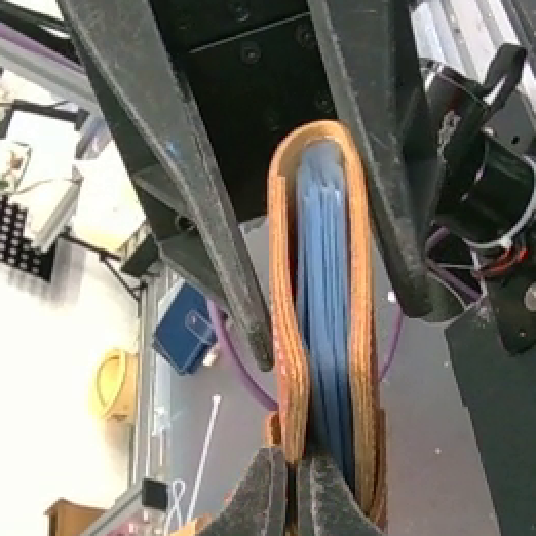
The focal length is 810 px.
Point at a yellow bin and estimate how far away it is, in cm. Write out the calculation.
Position in the image: (118, 370)
Edges: (113, 350), (113, 419)
Span in the image = 419 - 350 = 69 px
Physical span ≈ 23.9 cm
Distance = focal length * physical span / span in the image = 810 * 23.9 / 69 = 280.6 cm
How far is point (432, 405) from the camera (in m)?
0.530
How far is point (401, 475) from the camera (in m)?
0.533
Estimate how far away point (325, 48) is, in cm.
17.6
